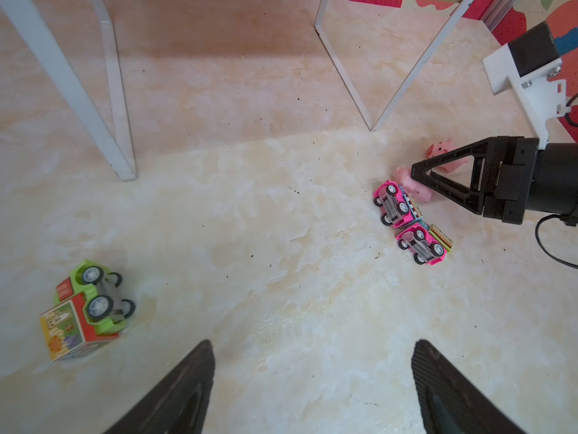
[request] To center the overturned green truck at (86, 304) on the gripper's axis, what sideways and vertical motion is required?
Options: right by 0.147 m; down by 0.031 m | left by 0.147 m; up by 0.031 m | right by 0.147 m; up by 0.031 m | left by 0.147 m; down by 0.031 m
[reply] left by 0.147 m; down by 0.031 m
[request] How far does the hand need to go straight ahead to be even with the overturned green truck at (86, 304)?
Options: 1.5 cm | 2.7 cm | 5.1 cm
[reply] 5.1 cm
